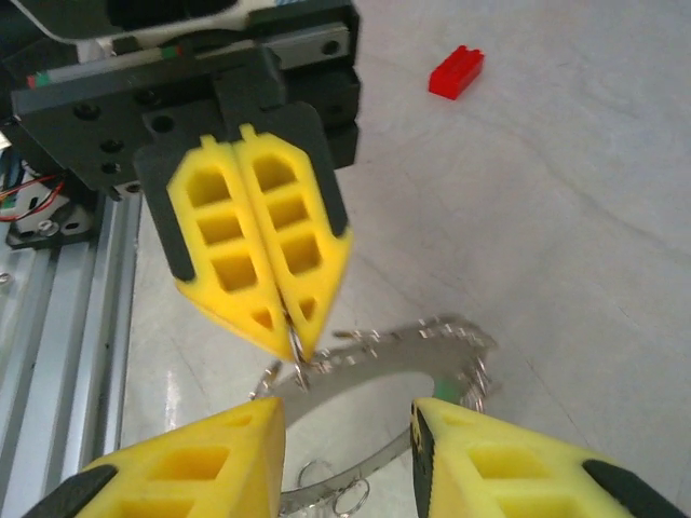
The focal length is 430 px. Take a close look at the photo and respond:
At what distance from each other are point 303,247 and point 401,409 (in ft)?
0.55

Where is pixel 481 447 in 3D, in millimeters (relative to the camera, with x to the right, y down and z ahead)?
(23, 31, 70)

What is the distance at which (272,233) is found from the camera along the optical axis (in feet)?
0.37

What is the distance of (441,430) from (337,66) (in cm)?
12.3

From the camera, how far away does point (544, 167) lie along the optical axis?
0.37 metres

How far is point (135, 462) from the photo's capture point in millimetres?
65

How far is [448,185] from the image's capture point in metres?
0.36

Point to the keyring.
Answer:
(373, 362)

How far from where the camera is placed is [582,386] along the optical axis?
255 mm

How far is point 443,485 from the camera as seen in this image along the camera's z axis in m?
0.07

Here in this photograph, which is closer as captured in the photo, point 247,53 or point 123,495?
point 123,495

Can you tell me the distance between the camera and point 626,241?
1.042 feet

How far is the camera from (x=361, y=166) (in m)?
0.38

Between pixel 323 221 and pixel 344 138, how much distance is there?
6.2cm

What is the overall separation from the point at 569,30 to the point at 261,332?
22.37 inches

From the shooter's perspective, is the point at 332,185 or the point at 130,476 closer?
the point at 130,476

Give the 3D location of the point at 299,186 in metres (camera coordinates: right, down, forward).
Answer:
(-0.011, -0.020, 0.116)

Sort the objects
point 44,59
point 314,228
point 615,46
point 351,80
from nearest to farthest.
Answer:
point 314,228 → point 351,80 → point 44,59 → point 615,46
